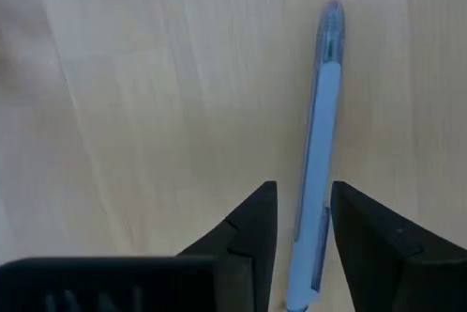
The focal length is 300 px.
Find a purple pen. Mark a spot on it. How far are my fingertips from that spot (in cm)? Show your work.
Where the fingertips would meet: at (302, 199), depth ≈ 11.0 cm
Purple pen: at (327, 86), depth ≈ 12.2 cm
Ahead = object depth − fingertip depth = 12.2 − 11.0 = 1.2 cm
Right of the fingertips ≈ 1.1 cm
Down from the fingertips ≈ -4.3 cm
Total distance = √(ahead² + right² + down²) = √(1.2² + 1.1² + (-4.3)²) = 4.6 cm
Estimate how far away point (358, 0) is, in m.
0.12
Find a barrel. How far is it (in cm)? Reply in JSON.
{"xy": [311, 232], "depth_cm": 13.8}
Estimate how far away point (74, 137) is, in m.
0.14
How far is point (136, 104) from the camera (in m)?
0.13
